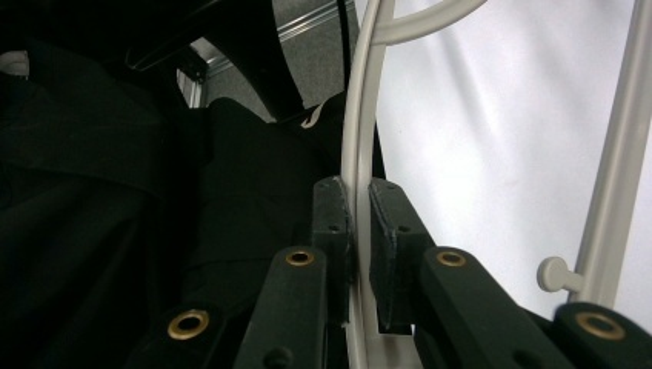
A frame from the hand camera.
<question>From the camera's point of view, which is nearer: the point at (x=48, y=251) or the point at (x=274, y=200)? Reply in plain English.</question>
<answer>The point at (x=48, y=251) sits closer.</answer>
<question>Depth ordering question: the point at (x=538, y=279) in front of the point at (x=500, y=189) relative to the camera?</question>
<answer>yes</answer>
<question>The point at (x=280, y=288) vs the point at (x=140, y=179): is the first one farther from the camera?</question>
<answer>no</answer>
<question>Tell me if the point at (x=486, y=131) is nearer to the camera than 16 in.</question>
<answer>yes</answer>
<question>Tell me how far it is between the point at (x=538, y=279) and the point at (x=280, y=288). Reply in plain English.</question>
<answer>It's about 6.0 in.</answer>
